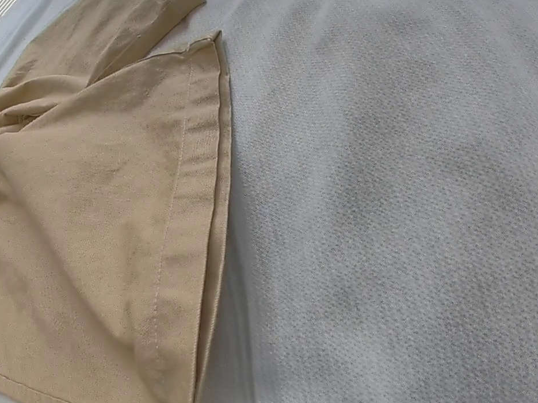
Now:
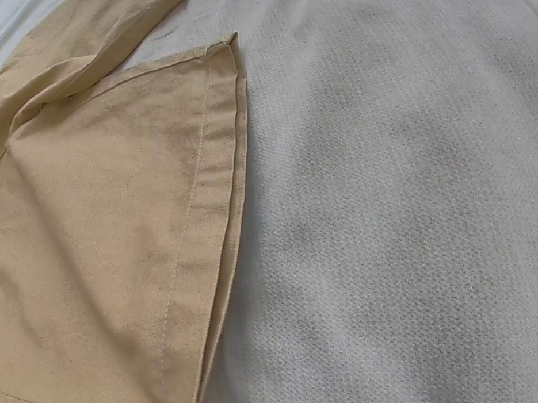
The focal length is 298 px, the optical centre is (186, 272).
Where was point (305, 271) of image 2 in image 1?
[347, 340]
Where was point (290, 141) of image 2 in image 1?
[323, 181]
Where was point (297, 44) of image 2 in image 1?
[321, 60]
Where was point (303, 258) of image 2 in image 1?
[344, 326]
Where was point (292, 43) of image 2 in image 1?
[315, 59]
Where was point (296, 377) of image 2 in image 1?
out of view
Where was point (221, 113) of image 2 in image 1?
moved
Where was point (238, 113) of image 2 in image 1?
moved
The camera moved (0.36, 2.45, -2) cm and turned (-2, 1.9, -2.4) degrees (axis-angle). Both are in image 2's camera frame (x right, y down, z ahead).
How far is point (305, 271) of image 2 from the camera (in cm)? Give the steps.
Match in image 1: (347, 340)
Lens distortion: too large to triangulate
Depth by eye ≈ 12.3 cm
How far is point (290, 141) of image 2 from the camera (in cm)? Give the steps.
Match in image 1: (323, 181)
Lens distortion: too large to triangulate
Depth by eye ≈ 13.4 cm
